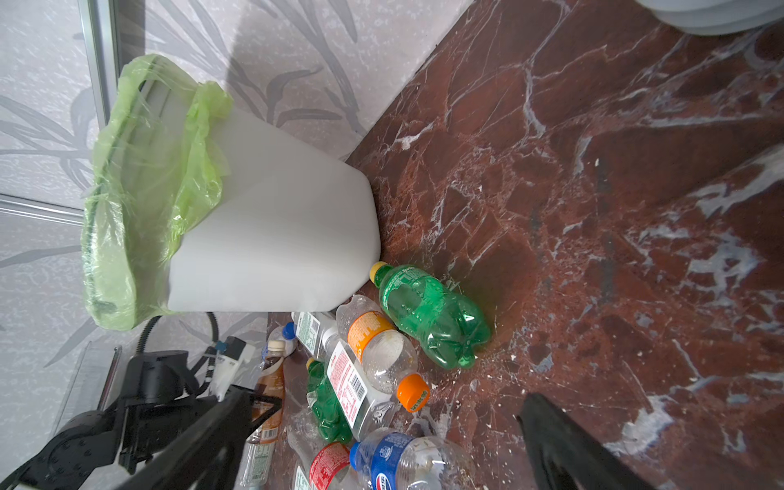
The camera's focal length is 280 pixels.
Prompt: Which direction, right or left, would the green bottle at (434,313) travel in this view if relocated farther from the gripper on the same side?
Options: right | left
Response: right

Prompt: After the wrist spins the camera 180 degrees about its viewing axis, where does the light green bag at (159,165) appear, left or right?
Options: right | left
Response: right

